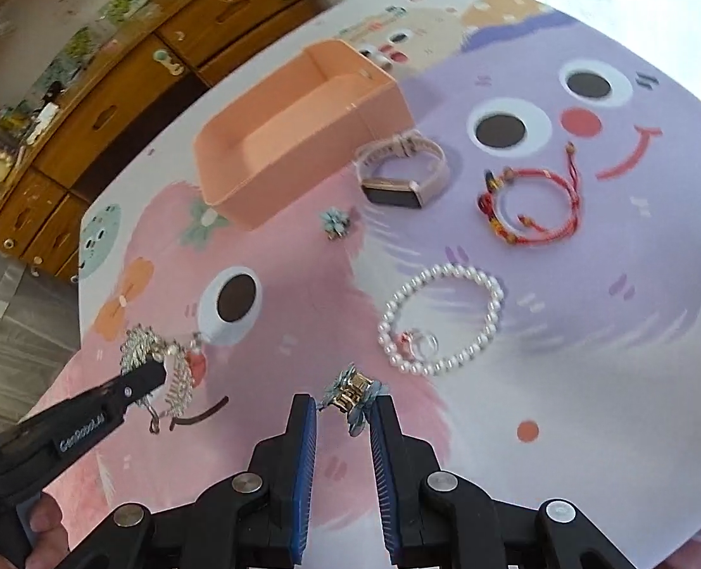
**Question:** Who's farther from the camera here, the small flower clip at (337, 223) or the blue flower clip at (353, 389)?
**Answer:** The small flower clip.

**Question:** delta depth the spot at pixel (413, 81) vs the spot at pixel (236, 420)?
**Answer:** 73mm.

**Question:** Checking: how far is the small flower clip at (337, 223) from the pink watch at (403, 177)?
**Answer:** 59mm.

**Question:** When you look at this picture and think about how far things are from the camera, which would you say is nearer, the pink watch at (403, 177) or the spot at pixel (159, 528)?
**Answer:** The spot at pixel (159, 528).

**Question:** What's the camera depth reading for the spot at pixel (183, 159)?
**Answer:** 418mm.

